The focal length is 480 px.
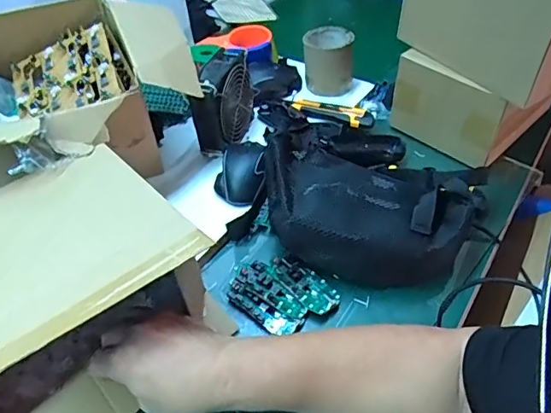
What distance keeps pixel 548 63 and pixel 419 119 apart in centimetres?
19.0

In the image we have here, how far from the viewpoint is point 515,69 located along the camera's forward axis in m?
0.700

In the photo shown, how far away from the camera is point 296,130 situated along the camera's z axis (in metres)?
0.735

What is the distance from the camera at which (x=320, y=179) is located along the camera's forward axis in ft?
1.931

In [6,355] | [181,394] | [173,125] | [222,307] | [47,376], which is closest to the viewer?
[6,355]

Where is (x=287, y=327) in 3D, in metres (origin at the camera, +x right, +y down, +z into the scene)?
(0.013, 0.131, 0.520)

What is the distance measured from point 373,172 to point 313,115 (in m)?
0.190

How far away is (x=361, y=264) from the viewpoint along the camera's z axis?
53.9cm

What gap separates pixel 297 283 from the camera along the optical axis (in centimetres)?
55.2

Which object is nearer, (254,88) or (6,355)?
(6,355)

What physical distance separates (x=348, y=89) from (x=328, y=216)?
0.374m

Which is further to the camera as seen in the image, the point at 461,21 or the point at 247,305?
the point at 461,21

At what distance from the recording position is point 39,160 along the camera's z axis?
0.512 m

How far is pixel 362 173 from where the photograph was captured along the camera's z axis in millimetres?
621

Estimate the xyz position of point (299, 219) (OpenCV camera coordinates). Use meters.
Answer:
(0.027, 0.015, 0.538)

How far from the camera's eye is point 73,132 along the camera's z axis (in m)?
0.547

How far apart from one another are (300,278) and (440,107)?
12.48 inches

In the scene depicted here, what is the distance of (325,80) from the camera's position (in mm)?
828

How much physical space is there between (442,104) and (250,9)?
69.9 cm

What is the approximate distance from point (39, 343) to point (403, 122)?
564mm

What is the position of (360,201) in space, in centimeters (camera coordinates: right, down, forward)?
(10.3, -0.6, 57.5)

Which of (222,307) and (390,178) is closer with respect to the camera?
(222,307)

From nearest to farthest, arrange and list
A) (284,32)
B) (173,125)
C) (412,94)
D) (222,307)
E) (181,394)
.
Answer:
(181,394)
(222,307)
(412,94)
(173,125)
(284,32)
